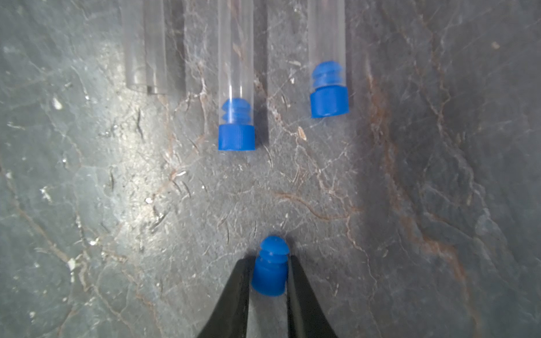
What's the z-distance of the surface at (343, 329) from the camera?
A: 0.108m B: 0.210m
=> A: 0.108m
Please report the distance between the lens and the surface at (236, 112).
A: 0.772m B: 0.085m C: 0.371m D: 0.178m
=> B: 0.085m
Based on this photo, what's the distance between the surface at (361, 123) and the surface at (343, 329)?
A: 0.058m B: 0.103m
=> B: 0.103m
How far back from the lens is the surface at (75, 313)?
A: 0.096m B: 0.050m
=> A: 0.096m
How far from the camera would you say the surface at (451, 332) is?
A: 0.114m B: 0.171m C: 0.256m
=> A: 0.114m
